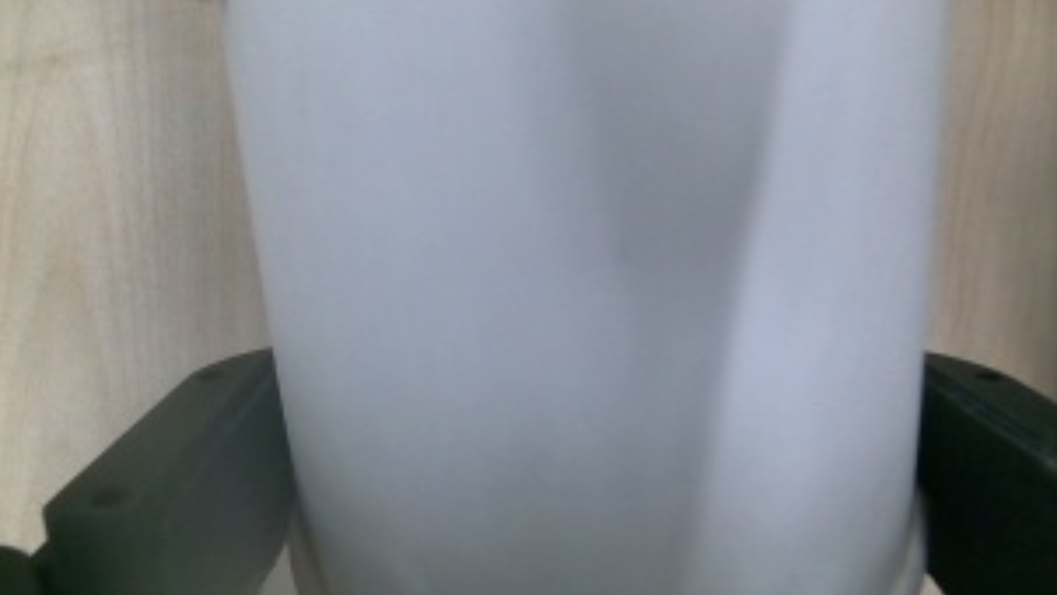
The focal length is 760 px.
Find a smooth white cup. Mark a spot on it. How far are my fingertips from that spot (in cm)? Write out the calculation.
Where the fingertips would meet: at (577, 386), depth ≈ 11.2 cm
Smooth white cup: at (593, 120), depth ≈ 4.6 cm
Ahead = object depth - fingertip depth = 4.6 - 11.2 = -6.6 cm
Right of the fingertips ≈ -0.4 cm
Down from the fingertips ≈ -2.0 cm
Total distance = √(ahead² + right² + down²) = √((-6.6)² + (-0.4)² + (-2.0)²) = 6.9 cm
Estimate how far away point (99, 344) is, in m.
0.16
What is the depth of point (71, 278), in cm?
15.8
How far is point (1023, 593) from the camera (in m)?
0.06
